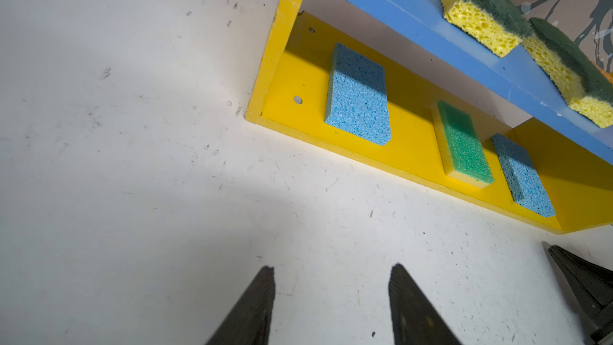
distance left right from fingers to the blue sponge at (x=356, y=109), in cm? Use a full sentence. Measured left/right from the fingertips, the blue sponge at (x=356, y=109) sits 3.1 centimetres to the right.
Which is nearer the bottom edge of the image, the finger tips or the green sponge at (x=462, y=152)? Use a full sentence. The finger tips are closer to the bottom edge than the green sponge at (x=462, y=152).
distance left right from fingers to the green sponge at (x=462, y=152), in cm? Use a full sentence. Measured left/right from the fingertips, the green sponge at (x=462, y=152) sits 17.5 centimetres to the right.
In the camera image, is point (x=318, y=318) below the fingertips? Yes.
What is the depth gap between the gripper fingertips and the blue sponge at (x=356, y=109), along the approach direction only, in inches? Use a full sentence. The approach-axis offset between the TCP and the blue sponge at (x=356, y=109) is 7.2 inches.
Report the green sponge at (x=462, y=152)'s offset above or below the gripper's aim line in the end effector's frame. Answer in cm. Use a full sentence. For the arm to point straight at the green sponge at (x=462, y=152), its up/down shift in the gripper's own frame is 6.2 centimetres down.
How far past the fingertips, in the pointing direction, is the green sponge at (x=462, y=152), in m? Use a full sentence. The axial distance from the jaws to the green sponge at (x=462, y=152) is 0.203 metres.
